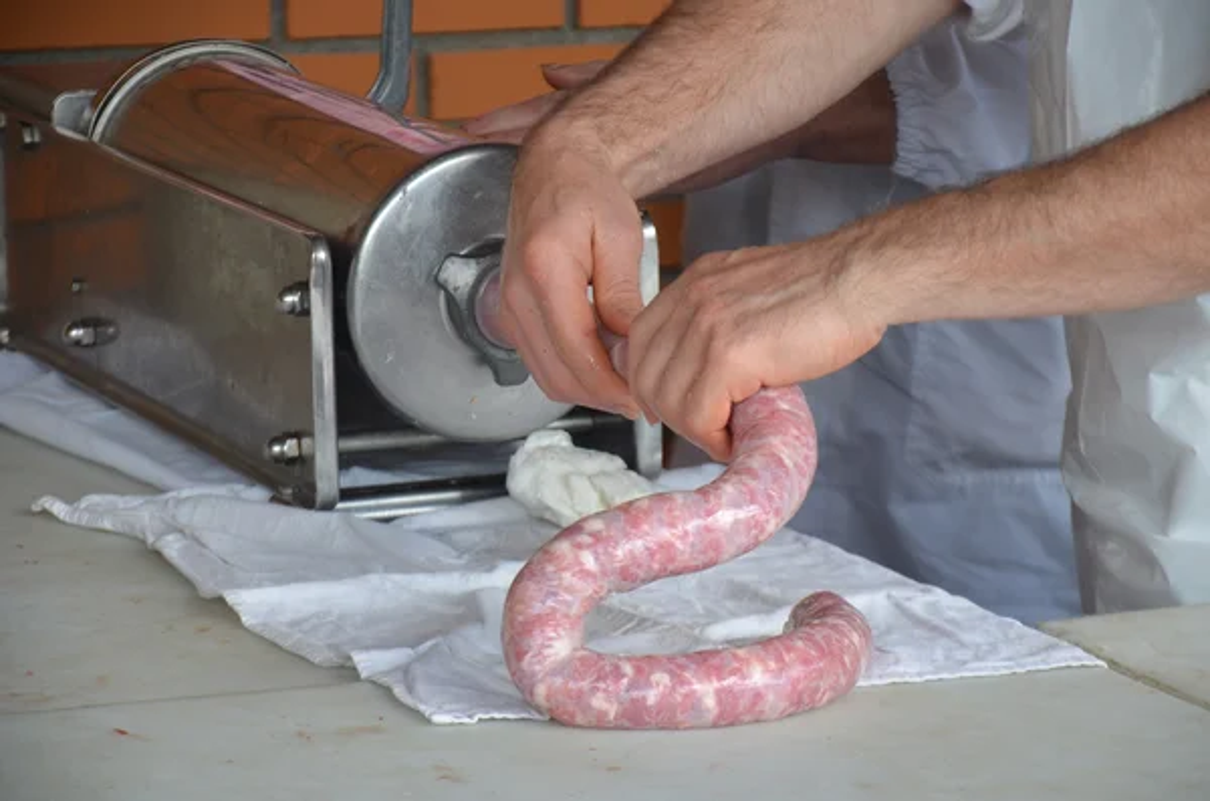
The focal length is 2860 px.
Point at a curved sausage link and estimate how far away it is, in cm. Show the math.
Location: (668, 553)
Endpoints: (531, 703), (813, 473)
Size in pixels = √((813 − 531)² + (703 − 473)²) = 364 px
Actual size ≈ 17.1 cm
Distance from the camera = focal length × actual size ÷ size in pixels = 2860 × 17.1 ÷ 364 = 134.4 cm
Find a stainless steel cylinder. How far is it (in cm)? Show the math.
Location: (359, 216)
Endpoints: (158, 51), (565, 410)
Size in pixels = √((565 − 158)² + (410 − 51)²) = 543 px
Actual size ≈ 30.6 cm
Distance from the camera = focal length × actual size ÷ size in pixels = 2860 × 30.6 ÷ 543 = 161.2 cm
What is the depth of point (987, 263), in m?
1.401
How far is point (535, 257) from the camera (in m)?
1.505
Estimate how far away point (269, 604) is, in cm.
147.9
